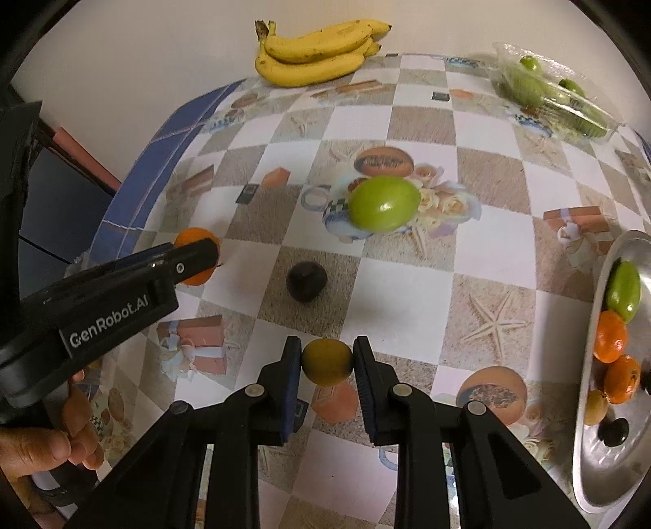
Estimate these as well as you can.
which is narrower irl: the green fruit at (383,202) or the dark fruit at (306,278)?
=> dark fruit
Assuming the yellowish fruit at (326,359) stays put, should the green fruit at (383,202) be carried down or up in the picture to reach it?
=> down
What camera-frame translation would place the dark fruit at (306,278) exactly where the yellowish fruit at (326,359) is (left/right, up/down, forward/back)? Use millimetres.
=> right 12; down 37; back 48
